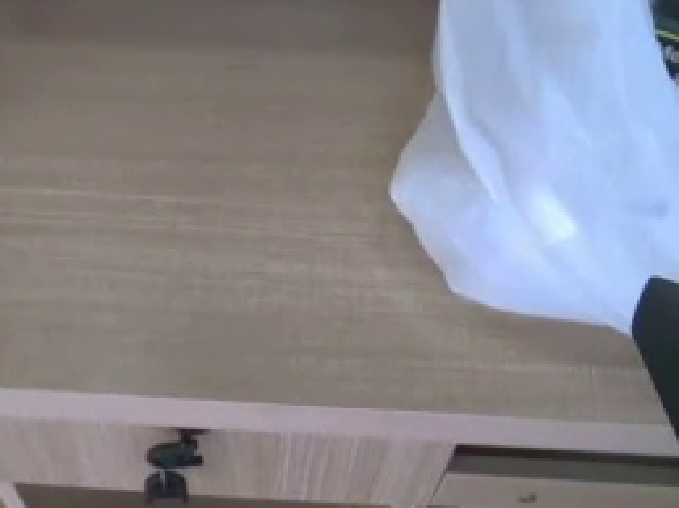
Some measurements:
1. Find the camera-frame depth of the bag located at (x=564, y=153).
I'd estimate 41.6 cm.
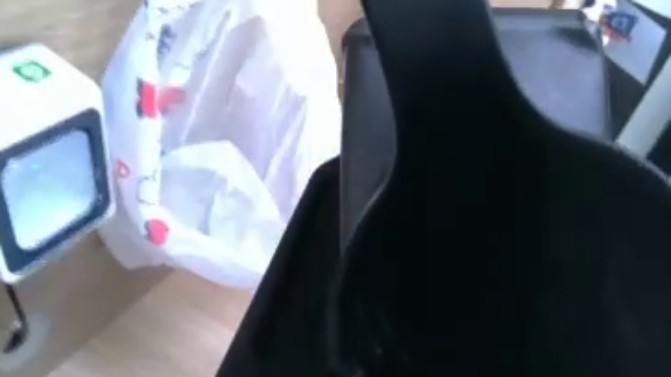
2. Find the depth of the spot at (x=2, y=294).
I'd estimate 49.7 cm.
